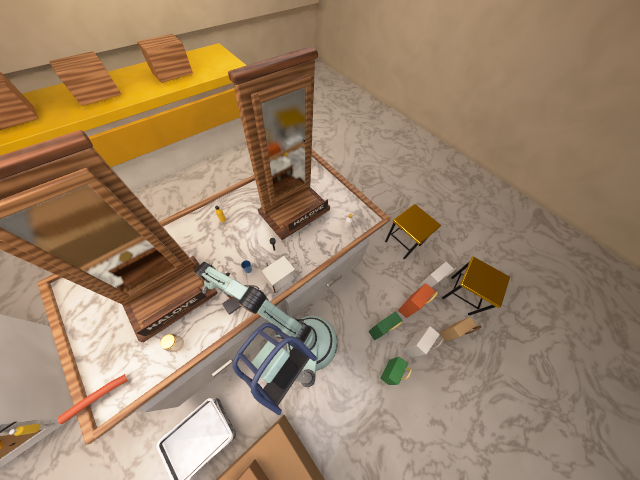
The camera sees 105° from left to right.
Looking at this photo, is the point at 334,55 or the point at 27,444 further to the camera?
the point at 334,55

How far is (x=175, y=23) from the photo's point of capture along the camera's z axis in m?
3.224

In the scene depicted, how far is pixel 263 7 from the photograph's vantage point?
3737 millimetres

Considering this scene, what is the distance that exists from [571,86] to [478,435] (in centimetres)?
347.7

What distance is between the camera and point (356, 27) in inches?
158.94

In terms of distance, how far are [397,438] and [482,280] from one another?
1.505 meters

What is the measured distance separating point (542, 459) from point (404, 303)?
59.91 inches

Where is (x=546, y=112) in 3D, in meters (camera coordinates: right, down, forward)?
(2.572, -1.448, 2.798)

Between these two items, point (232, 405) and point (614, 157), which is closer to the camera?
point (232, 405)

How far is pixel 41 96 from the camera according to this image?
2.397m

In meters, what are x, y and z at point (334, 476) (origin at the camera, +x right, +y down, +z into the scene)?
(0.107, 1.752, 1.826)

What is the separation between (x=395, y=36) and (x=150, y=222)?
425.8cm

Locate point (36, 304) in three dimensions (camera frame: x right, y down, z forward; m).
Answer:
(-2.666, 0.607, 2.318)

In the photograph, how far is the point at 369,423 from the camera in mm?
2002

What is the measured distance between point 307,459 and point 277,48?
570.7cm

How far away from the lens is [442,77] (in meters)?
3.439

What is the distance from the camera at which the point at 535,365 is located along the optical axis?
230.0cm

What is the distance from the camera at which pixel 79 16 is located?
2.686m

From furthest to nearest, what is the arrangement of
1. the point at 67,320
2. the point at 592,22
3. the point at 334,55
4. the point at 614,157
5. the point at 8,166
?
the point at 334,55, the point at 614,157, the point at 592,22, the point at 67,320, the point at 8,166

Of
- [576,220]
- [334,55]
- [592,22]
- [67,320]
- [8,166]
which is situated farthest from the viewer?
[334,55]

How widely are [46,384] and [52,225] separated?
1.794 meters

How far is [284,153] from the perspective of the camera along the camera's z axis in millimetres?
1580

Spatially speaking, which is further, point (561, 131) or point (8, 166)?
point (561, 131)
